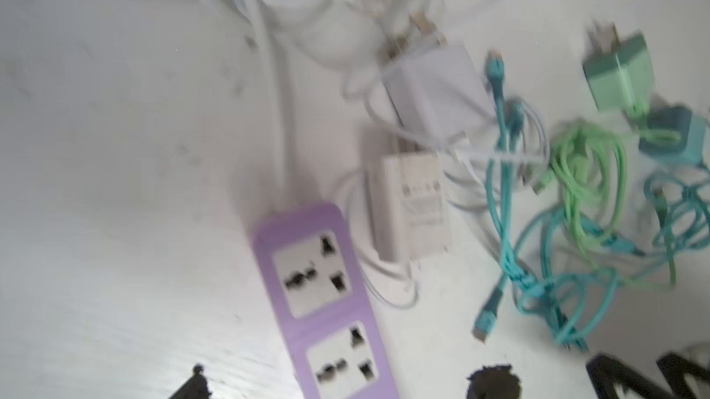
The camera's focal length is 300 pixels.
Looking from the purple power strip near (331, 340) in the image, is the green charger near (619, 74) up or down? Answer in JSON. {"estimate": "up"}
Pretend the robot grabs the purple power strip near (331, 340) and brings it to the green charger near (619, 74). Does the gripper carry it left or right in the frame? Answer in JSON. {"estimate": "right"}
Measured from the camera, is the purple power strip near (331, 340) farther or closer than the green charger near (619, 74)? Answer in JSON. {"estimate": "closer"}
